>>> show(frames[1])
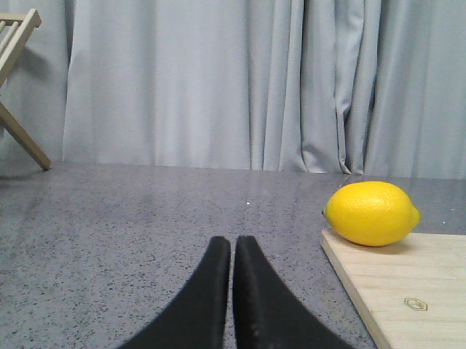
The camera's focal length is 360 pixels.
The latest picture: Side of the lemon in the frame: right.
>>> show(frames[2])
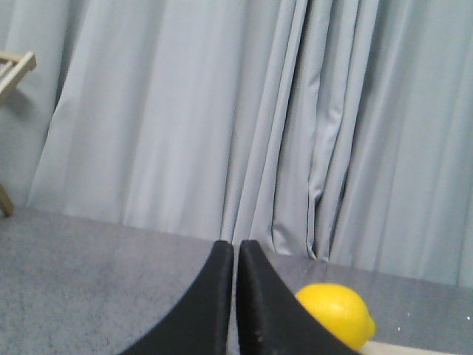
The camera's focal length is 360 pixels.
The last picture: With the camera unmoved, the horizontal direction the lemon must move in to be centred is left.
